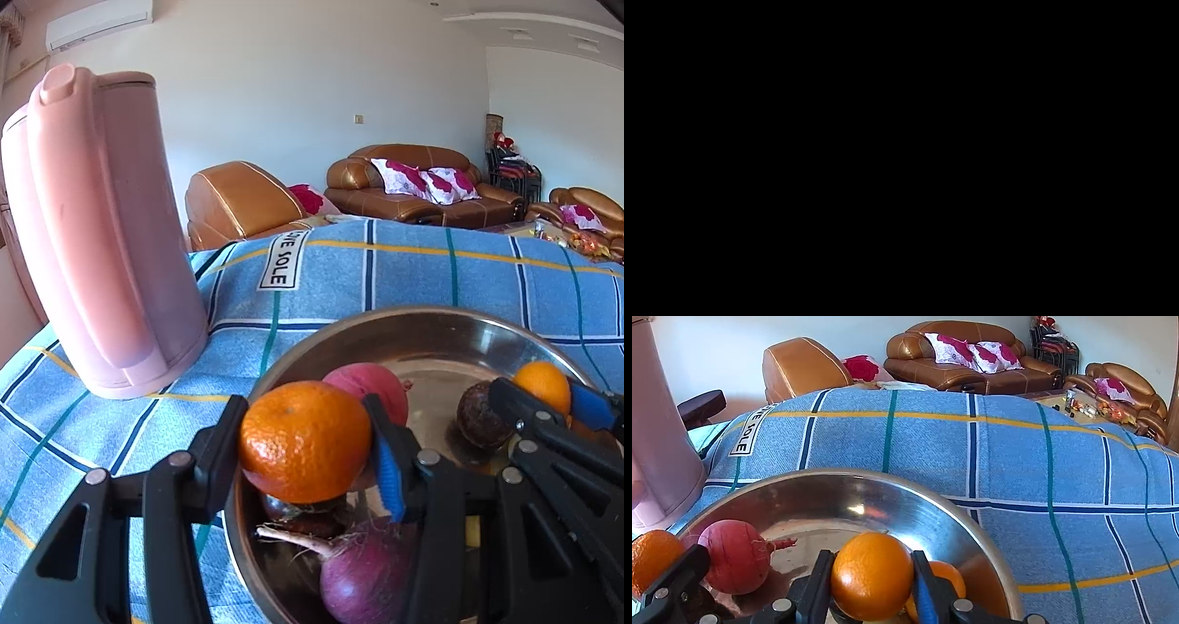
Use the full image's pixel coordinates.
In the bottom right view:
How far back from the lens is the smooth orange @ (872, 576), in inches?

3.6 inches

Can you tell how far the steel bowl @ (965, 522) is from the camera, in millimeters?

144 millimeters

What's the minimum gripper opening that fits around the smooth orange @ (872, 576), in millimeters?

33 millimeters

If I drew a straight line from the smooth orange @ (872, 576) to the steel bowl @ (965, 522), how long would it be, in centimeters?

7.9 centimeters

